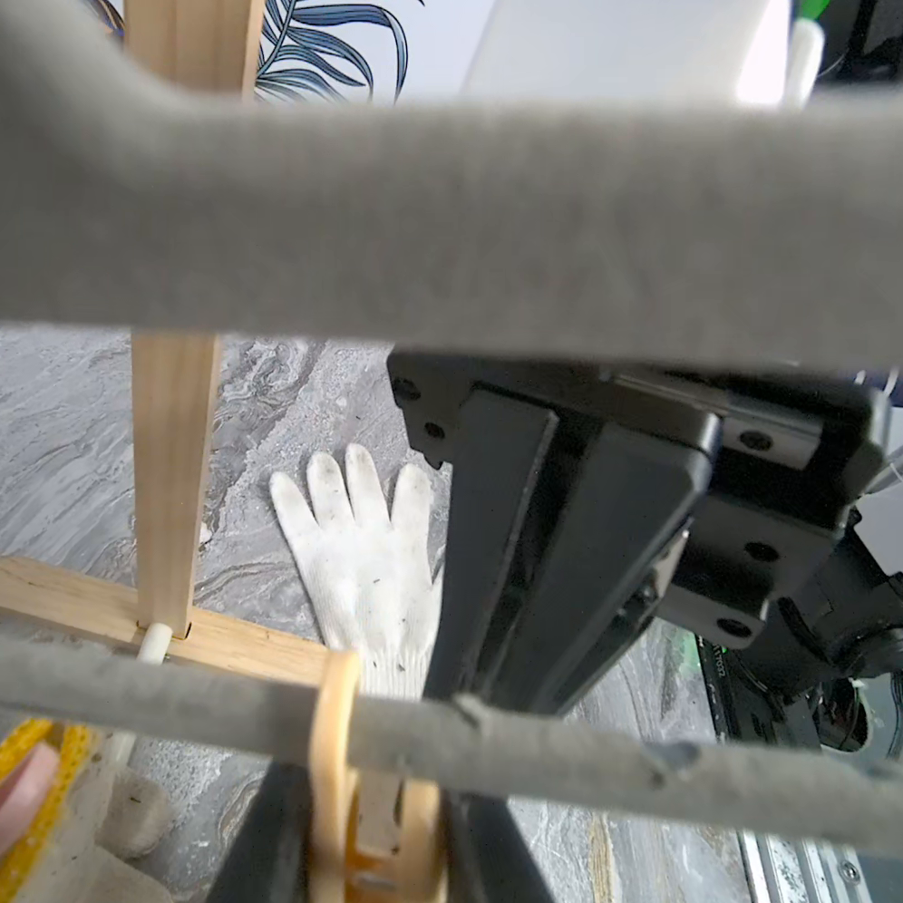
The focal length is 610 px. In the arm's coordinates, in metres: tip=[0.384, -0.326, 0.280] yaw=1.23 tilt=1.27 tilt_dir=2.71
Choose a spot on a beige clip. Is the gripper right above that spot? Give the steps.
Beige clip: at (335, 767)
Where the gripper would land: (383, 778)
Error right in the picture: about -0.012 m
Error up in the picture: about -0.006 m
Picture right, in the arm's axes = (cos(yaw), sin(yaw)) = (cos(1.23), sin(1.23)) = (0.334, 0.942)
Picture up, in the arm's axes = (-sin(yaw), cos(yaw)) = (-0.942, 0.334)
Move = error right * picture right + error up * picture up = -0.012 * (0.334, 0.942) + (-0.006) * (-0.942, 0.334) = (0.002, -0.013) m
Goal = tip + move = (0.384, -0.326) + (0.002, -0.013) = (0.386, -0.339) m
Length of the move = sqrt(0.002^2 + (-0.013)^2) = 0.013 m
Lined up (within 0.02 m)? 0.013 < 0.02, so yes
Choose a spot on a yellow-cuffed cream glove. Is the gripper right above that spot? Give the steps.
Yellow-cuffed cream glove: at (80, 898)
Where the gripper would land: (383, 778)
Error right in the picture: about -0.066 m
Error up in the picture: about 0.025 m, after correcting for the viewing angle (in raw pixels, the point is below the landing spot)
Picture right, in the arm's axes = (cos(yaw), sin(yaw)) = (cos(1.23), sin(1.23)) = (0.334, 0.942)
Picture up, in the arm's axes = (-sin(yaw), cos(yaw)) = (-0.942, 0.334)
Move = error right * picture right + error up * picture up = -0.066 * (0.334, 0.942) + 0.025 * (-0.942, 0.334) = (-0.046, -0.054) m
Goal = tip + move = (0.384, -0.326) + (-0.046, -0.054) = (0.338, -0.380) m
Length of the move = sqrt((-0.046)^2 + (-0.054)^2) = 0.071 m
Lined up (within 0.02 m)? 0.071 >= 0.02, so no
